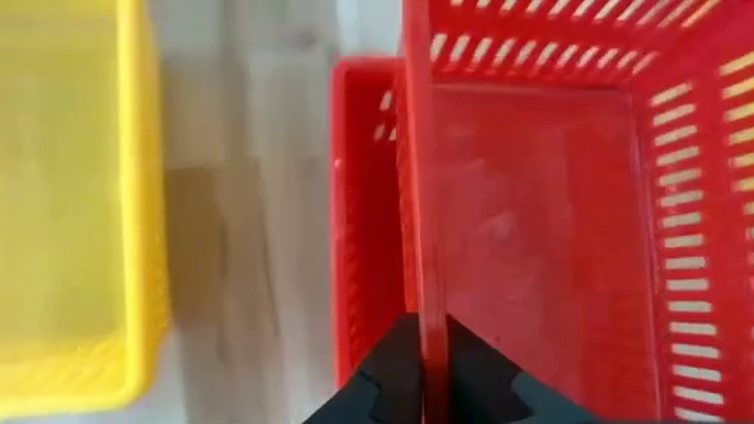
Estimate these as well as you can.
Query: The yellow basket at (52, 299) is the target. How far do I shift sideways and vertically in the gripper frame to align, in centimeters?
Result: 15.2 centimeters left / 2.6 centimeters down.
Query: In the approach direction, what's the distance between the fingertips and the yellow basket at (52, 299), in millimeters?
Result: About 75 millimeters.
